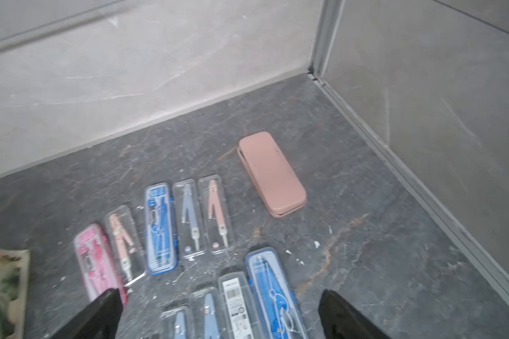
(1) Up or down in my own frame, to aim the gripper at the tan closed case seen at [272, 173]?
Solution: Shift down.
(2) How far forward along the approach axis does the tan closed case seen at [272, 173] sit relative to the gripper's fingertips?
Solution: About 28.7 centimeters.
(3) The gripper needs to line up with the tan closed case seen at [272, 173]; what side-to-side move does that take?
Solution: About 8.4 centimeters to the right, I think.
